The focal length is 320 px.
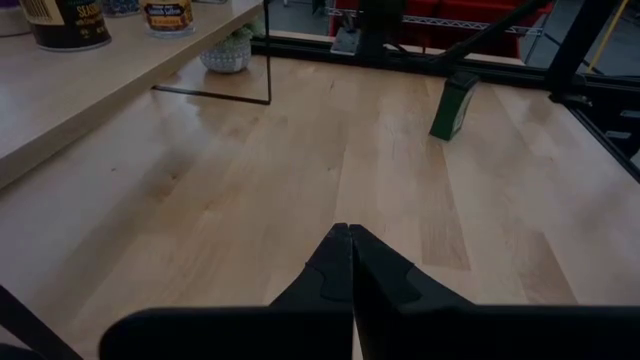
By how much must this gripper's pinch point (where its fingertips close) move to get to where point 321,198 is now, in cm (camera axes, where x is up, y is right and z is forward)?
(0.2, -1.1, 24.0)

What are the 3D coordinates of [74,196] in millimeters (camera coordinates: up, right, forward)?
(-14, -254, 328)

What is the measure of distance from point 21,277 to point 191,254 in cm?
12.9

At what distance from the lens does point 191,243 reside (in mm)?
293

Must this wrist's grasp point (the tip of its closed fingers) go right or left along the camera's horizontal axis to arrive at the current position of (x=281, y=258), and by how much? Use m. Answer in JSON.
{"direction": "left", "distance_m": 0.046}

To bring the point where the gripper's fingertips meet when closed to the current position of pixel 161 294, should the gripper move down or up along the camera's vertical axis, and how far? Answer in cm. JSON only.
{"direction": "down", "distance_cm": 6.9}

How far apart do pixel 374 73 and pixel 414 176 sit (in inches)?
12.62

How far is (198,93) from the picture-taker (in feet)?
1.71

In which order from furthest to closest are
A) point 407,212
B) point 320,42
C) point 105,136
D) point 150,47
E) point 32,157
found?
point 320,42 > point 105,136 > point 407,212 > point 150,47 > point 32,157

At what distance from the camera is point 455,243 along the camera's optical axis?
31.3 cm

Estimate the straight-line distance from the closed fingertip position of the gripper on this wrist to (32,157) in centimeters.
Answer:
15.8

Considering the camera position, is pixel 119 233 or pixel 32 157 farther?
pixel 119 233

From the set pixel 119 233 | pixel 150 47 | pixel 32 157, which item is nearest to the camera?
pixel 32 157

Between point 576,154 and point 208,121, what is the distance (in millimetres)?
524

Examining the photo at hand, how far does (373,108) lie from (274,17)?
146.28 inches

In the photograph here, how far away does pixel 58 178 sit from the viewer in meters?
0.35

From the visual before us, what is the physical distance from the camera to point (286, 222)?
321 mm

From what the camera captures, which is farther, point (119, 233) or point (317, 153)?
point (317, 153)

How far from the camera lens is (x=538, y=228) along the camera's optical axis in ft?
1.10

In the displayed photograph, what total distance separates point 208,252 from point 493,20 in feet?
6.62

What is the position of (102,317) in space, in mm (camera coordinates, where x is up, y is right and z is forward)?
(-99, -162, 236)

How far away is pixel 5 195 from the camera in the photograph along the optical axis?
32.3cm

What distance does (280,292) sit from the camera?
0.858ft

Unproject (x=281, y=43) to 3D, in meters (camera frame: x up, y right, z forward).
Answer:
(0.297, -0.087, 0.688)

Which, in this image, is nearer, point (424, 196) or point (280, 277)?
point (280, 277)

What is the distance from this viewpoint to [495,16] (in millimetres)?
1730

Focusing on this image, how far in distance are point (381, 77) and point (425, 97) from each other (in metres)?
0.10
